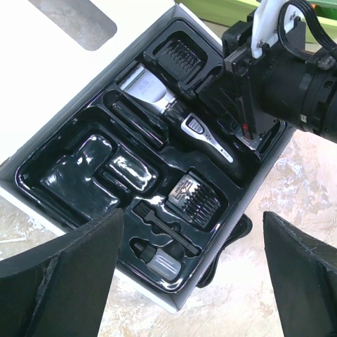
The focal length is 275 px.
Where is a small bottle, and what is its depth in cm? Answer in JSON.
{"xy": [159, 263], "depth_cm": 27.6}
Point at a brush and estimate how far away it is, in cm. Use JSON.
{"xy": [164, 227], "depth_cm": 28.2}
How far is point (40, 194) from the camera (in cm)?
25.4
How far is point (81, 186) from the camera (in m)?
0.294
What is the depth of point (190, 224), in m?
0.293
